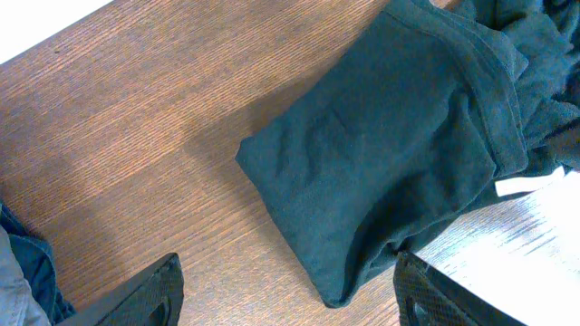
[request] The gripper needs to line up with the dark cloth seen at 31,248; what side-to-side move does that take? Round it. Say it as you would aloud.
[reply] left by twenty-three centimetres
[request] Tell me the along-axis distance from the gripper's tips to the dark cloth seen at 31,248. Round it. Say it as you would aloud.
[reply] twelve centimetres
